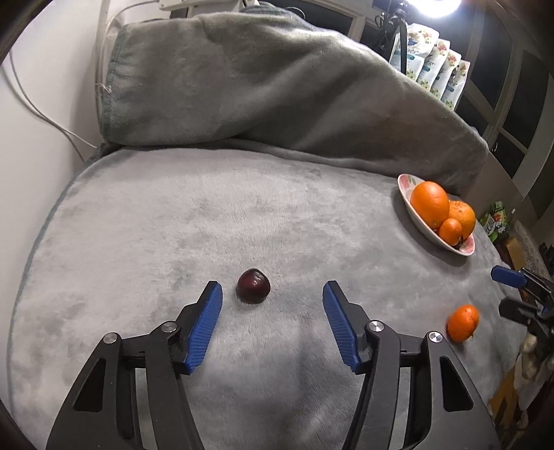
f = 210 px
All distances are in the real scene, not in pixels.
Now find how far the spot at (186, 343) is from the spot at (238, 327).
6.8 centimeters.
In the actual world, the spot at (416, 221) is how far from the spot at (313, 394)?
24.8 centimeters.
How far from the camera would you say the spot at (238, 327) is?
13.2 centimeters.
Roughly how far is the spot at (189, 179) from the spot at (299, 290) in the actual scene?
16.7 centimeters.
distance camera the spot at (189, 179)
22.2 centimeters.
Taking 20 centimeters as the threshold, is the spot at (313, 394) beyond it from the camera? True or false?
False.
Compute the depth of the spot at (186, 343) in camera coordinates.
6.8 centimeters.
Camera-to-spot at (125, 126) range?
19.9 centimeters.
